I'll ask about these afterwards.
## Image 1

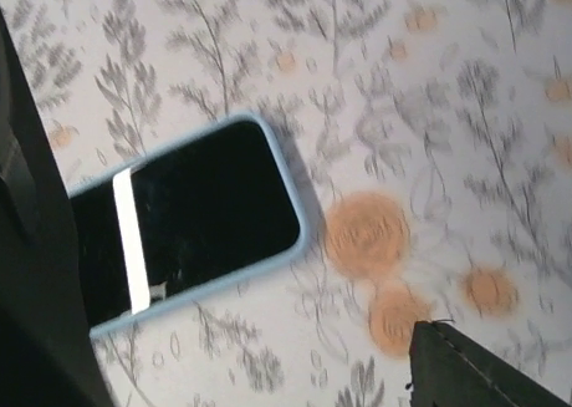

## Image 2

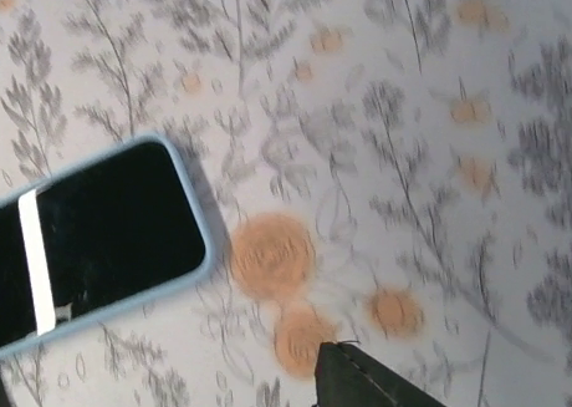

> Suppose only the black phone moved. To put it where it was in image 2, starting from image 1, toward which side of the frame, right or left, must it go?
Left
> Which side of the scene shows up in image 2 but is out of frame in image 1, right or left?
Right
